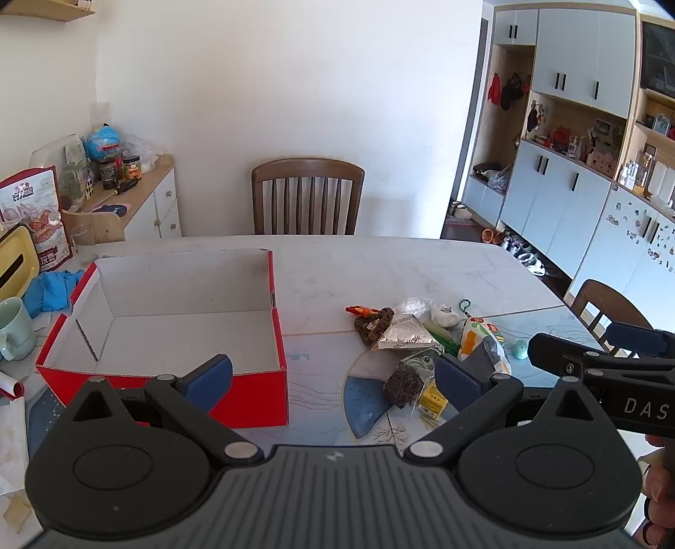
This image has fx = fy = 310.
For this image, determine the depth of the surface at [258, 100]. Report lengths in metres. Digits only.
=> 1.049
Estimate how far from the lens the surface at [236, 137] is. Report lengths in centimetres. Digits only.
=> 111.5
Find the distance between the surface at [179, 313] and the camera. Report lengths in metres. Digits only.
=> 0.450
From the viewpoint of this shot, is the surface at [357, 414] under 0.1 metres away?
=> no
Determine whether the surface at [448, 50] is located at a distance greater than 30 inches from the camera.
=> yes
